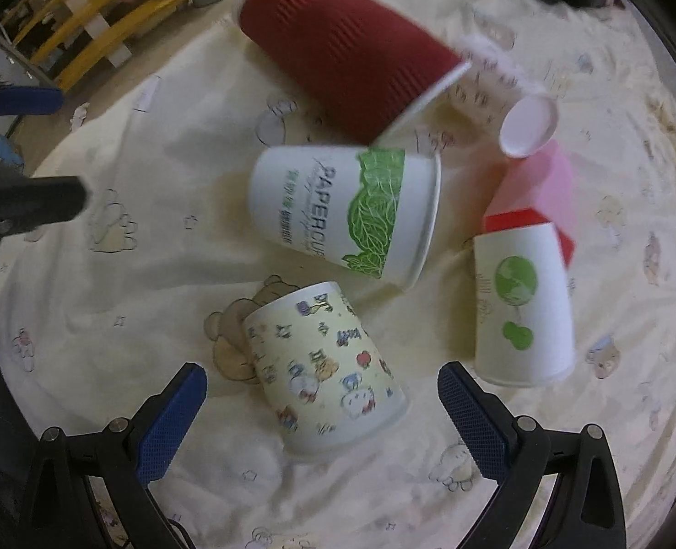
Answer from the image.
camera distance: pixel x=181, y=428 less than pixel x=480, y=70? Write 1 for yes and 0 for no.
1
camera to pixel x=342, y=471 distance pls
Answer in a sentence.
In camera coordinates, pixel x=342, y=471 has a depth of 0.158 m.
Ranking pixel x=405, y=458 and pixel x=144, y=74 by distance from the camera, which comes out farther? Answer in a sentence.
In terms of distance to the camera, between pixel x=405, y=458 and pixel x=144, y=74 the larger belongs to pixel x=144, y=74.
Need depth of pixel x=207, y=61 from the camera. Answer in a sentence.
The distance from the camera to pixel x=207, y=61 is 0.136 m.
camera to pixel x=320, y=128 distance pls
Answer in a sentence.
The depth at pixel x=320, y=128 is 0.170 m.
Distance between pixel x=144, y=74 and pixel x=181, y=428 please
Answer in a sentence.
Going straight from pixel x=144, y=74 to pixel x=181, y=428 covers 0.329 m.
how far apart pixel x=405, y=458 and pixel x=480, y=70
Answer in a sentence.
Taking depth into account, pixel x=405, y=458 and pixel x=480, y=70 are 0.259 m apart.
Distance from pixel x=320, y=128 to pixel x=342, y=471? Answer in a sentence.
The Euclidean distance from pixel x=342, y=471 to pixel x=320, y=128 measures 0.232 m.
